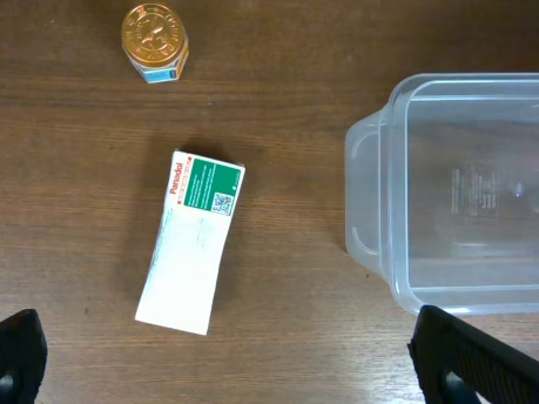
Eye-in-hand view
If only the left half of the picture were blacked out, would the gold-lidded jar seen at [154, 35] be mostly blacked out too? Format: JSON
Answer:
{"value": "yes"}
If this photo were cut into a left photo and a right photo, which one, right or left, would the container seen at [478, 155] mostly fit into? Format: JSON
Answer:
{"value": "right"}
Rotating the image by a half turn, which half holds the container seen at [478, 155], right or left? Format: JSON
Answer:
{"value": "left"}
